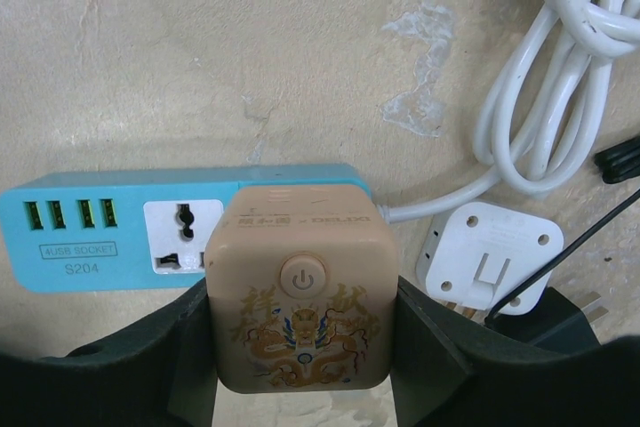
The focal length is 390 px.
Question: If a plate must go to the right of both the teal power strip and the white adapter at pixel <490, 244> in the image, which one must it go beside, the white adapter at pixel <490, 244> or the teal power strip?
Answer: The white adapter.

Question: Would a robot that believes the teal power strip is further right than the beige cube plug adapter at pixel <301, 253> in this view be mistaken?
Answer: Yes.

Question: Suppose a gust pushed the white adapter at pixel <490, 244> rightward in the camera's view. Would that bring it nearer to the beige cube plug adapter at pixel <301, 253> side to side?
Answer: No.

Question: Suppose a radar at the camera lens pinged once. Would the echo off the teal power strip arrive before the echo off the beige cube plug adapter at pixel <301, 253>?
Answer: No.

